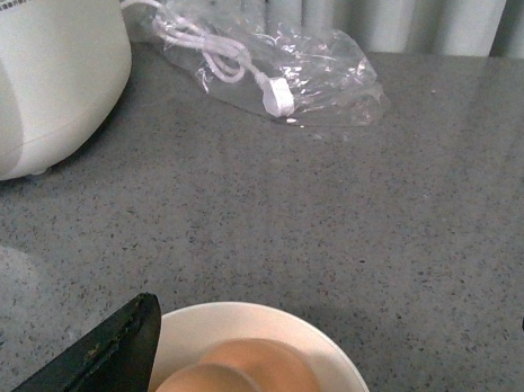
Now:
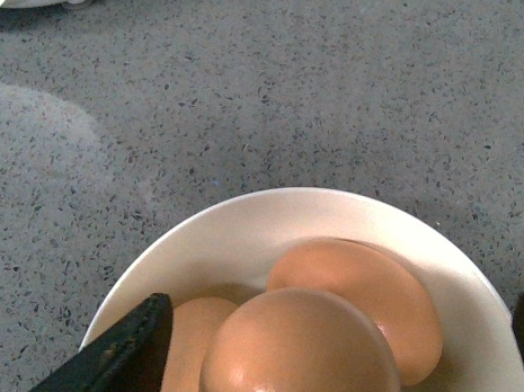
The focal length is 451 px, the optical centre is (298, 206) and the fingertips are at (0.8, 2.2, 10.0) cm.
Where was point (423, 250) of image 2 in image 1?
[307, 342]
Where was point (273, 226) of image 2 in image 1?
[198, 334]
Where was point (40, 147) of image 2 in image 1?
[3, 292]
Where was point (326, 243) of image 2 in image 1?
[238, 342]
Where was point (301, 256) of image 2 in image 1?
[218, 352]
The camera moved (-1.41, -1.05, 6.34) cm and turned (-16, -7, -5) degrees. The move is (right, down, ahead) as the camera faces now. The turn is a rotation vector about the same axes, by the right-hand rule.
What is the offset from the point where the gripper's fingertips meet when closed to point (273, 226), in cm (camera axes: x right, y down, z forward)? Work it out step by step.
In image 1: (198, 334)
Lens distortion: small
With the camera's turn undone = (198, 334) rotated by (16, 7, 5) degrees = (253, 197)
Parallax in y = 197 − 226 = -29 px
Pixels from centre = 197 − 206 = -9 px
Depth = (focal length × move down − pixels from centre × move ahead) / parallax = (451 × (-1.05) − (-9) × 6.34) / (-29) = (-473.55 − (-57.06)) / (-29) = -416.49 / (-29) = 14.4 cm
Right of the camera = (x − centre x) × depth / focal length = (273 − 298) × 14.4 / 451 = -0.8 cm
Down from the camera = (y − centre y) × depth / focal length = (226 − 206) × 14.4 / 451 = 0.6 cm
From the fingertips = (right, down, depth) − fingertips = (-0.8, 0.6, 14.4) − (0.8, 2.2, 10.0) = (-1.6, -1.6, 4.4) cm
Between the fingers? no
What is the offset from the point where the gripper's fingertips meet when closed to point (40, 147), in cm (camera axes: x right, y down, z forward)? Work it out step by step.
In image 1: (3, 292)
Lens distortion: small
With the camera's turn undone = (3, 292) rotated by (16, 7, 5) degrees = (77, 142)
Parallax in x = 77 − 40 = 37 px
Pixels from centre = 77 − 298 = -221 px
Depth = (focal length × move right − pixels from centre × move ahead) / parallax = (451 × (-1.41) − (-221) × 6.34) / 37 = (-635.91 − (-1401.14)) / 37 = 765.23 / 37 = 20.7 cm
Right of the camera ≈ -12.1 cm
Down from the camera ≈ -2.7 cm
From the fingertips = (right, down, depth) − fingertips = (-12.1, -2.7, 20.7) − (0.8, 2.2, 10.0) = (-12.9, -4.9, 10.7) cm
Between the fingers? no
